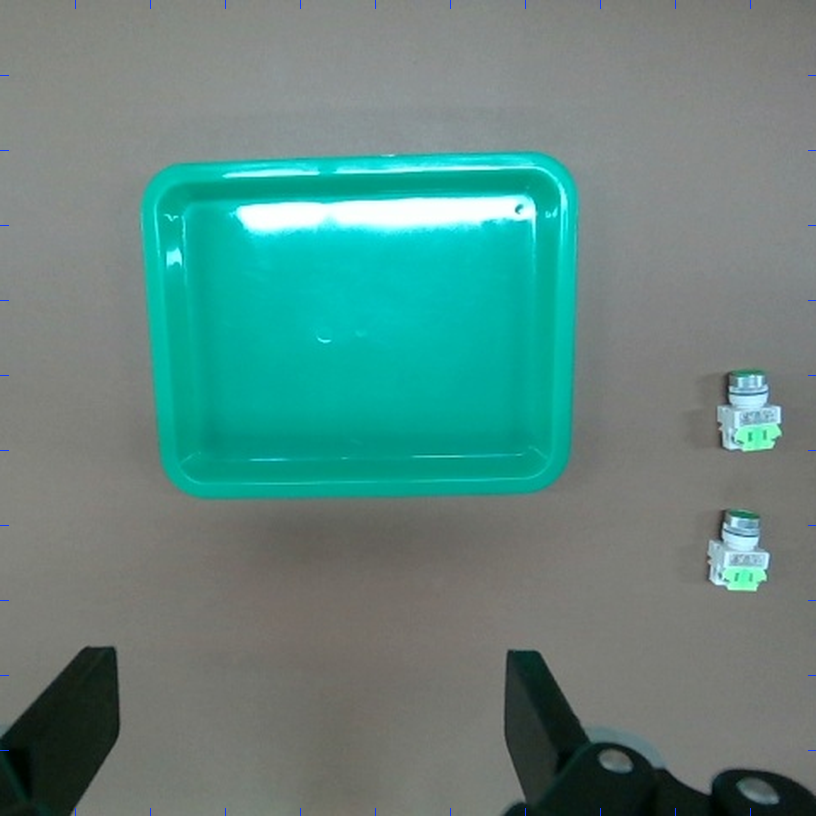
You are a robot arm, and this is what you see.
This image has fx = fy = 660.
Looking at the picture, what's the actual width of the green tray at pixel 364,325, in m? Roughly 0.331 m
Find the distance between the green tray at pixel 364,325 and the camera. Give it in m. Roughly 0.541 m
